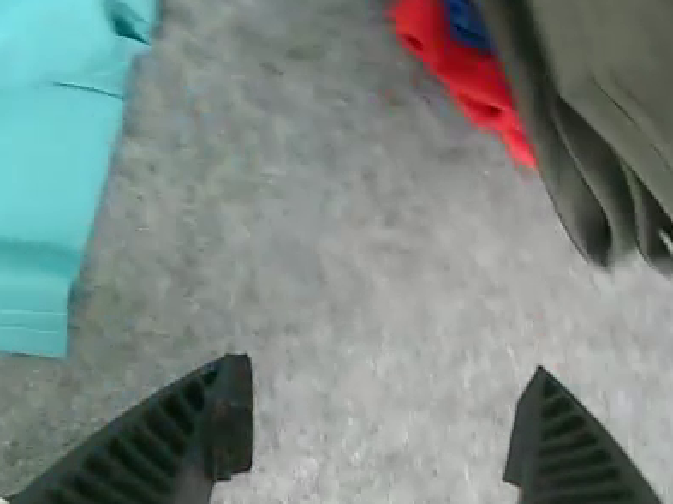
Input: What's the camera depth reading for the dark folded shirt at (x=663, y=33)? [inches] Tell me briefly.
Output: That's 8.7in.
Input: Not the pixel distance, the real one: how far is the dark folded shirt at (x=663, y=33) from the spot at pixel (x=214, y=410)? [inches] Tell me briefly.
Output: roughly 6.8in
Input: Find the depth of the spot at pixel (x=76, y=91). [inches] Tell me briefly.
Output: The depth is 9.0in.
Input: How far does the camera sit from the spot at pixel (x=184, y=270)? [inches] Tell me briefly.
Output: About 9.6in from the camera.
